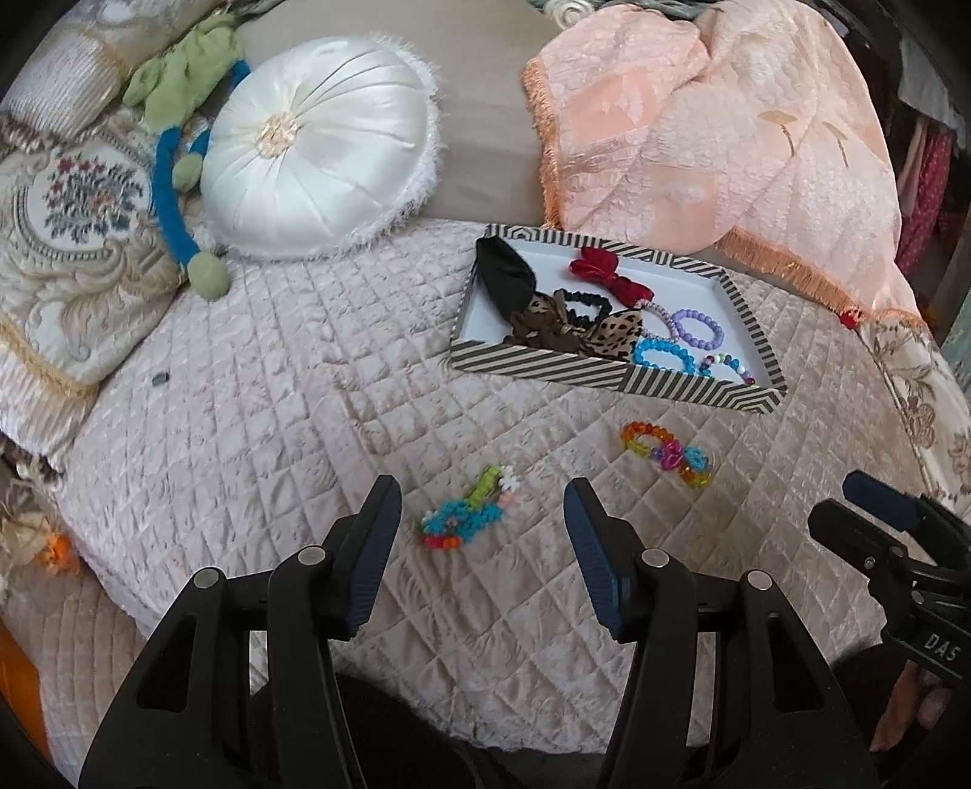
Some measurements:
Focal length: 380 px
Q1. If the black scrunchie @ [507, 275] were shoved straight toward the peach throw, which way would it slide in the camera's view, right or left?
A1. Right.

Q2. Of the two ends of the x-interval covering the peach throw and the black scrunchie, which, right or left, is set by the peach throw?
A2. Right.

